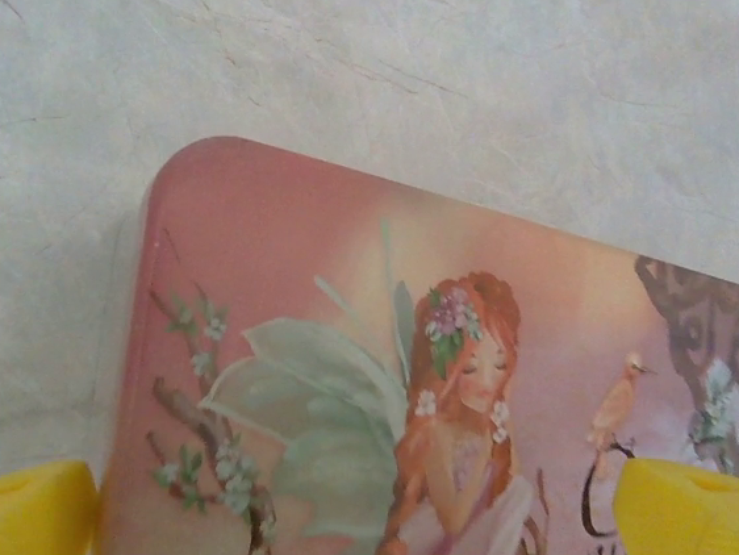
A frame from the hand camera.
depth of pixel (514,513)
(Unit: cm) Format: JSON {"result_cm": 12.7}
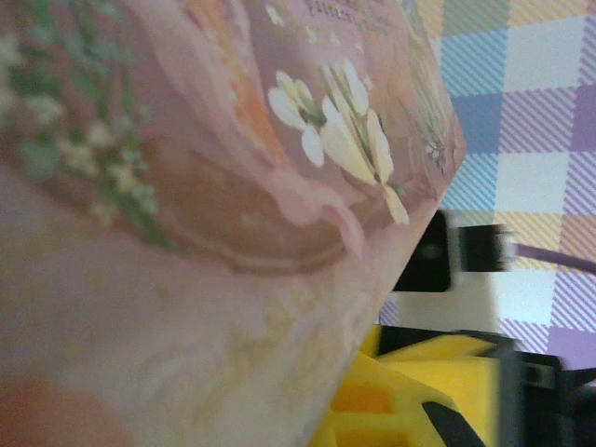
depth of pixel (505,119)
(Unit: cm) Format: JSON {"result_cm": 53.8}
